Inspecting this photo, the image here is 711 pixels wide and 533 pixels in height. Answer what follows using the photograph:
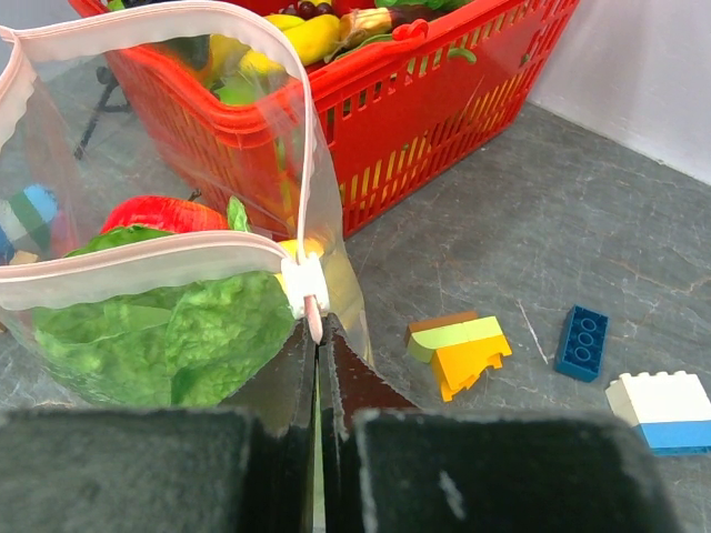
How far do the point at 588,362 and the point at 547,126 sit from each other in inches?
13.45

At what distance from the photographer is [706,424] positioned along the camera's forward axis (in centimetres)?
39.6

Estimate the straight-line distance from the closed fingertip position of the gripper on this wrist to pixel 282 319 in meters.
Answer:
0.01

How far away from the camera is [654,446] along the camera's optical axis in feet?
1.26

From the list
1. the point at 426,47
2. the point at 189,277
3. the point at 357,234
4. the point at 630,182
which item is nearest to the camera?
the point at 189,277

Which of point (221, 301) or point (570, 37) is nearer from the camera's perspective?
point (221, 301)

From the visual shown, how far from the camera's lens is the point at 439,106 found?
1.436 feet

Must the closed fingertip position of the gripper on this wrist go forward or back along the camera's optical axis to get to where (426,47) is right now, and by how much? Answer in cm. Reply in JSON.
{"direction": "forward", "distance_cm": 18.7}

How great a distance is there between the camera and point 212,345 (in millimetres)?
144

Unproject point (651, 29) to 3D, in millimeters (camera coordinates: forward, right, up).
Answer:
(557, 329, 265)

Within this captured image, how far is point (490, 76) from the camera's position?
46.6 cm

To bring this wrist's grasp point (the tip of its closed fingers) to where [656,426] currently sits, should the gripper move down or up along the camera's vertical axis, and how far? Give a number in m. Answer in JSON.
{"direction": "down", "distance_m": 0.110}

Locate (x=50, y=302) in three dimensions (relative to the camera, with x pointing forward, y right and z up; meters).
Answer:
(0.122, -0.081, -0.010)

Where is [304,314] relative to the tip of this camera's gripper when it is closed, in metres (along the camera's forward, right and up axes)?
(-0.025, -0.001, 0.005)

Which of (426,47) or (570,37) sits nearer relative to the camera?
(426,47)

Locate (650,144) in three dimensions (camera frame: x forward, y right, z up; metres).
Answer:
(0.630, 0.371, 0.154)

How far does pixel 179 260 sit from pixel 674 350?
0.49 m

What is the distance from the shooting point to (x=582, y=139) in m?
0.63

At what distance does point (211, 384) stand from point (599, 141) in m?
0.63

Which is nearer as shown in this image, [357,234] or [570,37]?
[357,234]

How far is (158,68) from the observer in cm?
28.3

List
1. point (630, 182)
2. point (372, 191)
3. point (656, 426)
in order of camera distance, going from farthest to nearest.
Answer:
point (630, 182) → point (372, 191) → point (656, 426)

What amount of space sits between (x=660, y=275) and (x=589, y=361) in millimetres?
152

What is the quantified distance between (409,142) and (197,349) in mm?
354

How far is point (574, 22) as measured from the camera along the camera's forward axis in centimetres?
59.9

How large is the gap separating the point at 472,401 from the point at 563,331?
4.42 inches

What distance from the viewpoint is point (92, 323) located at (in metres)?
0.13
